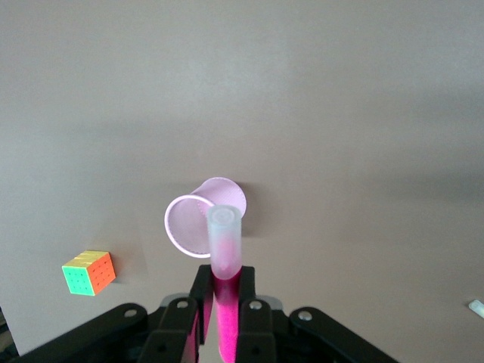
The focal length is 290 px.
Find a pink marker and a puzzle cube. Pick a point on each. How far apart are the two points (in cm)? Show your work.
Pink marker: at (226, 303), depth ≈ 15.6 cm
Puzzle cube: at (90, 272), depth ≈ 53.3 cm
Gap in the image plane ≈ 28.9 cm
Depth gap = 53.3 - 15.6 = 37.7 cm
Total distance = sqrt(gap in the image plane^2 + depth gap^2) = sqrt(28.9^2 + 37.7^2) = 47.5 cm
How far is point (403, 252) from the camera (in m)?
0.413
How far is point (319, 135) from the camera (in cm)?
39.8
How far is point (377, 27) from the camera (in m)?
0.341
